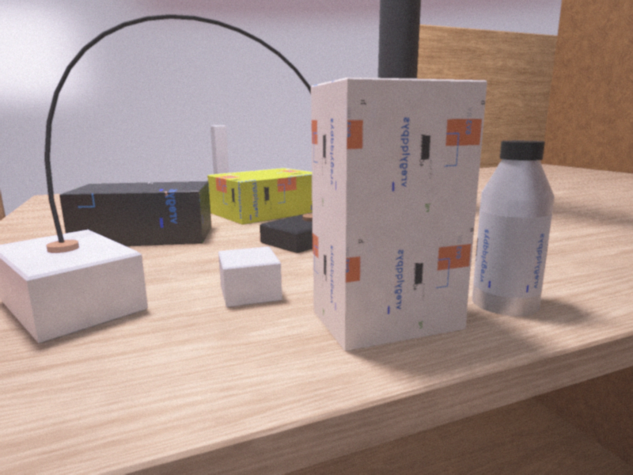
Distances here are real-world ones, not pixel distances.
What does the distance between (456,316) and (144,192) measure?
0.383 m

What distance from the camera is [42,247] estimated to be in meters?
0.357

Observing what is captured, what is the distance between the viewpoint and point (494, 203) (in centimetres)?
32.7

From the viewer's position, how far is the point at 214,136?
1802 mm

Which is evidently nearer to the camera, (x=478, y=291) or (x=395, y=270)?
(x=395, y=270)

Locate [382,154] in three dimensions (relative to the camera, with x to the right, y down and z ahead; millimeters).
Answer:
(39, -49, 263)

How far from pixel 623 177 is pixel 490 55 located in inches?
26.29

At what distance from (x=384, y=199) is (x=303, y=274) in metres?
0.182

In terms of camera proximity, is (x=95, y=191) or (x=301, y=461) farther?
(x=95, y=191)

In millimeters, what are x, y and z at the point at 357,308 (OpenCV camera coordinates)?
(26, 46, 283)

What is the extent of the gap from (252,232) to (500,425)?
1.232 meters

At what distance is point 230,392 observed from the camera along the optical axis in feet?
0.811

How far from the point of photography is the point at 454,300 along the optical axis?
30.7 cm

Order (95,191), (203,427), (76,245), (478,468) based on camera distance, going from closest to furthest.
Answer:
(203,427) → (76,245) → (95,191) → (478,468)

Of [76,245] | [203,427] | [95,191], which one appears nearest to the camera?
[203,427]

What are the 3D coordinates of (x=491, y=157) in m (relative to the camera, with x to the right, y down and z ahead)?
(0.651, -0.295, 1.632)

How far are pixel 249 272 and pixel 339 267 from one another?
0.326ft

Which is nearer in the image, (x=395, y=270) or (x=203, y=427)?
(x=203, y=427)

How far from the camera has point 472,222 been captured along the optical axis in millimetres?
296

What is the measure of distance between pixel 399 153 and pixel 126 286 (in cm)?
22.7

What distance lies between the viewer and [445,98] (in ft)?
0.875

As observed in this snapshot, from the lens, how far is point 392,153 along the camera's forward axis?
0.867 ft

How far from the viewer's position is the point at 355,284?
0.279 metres
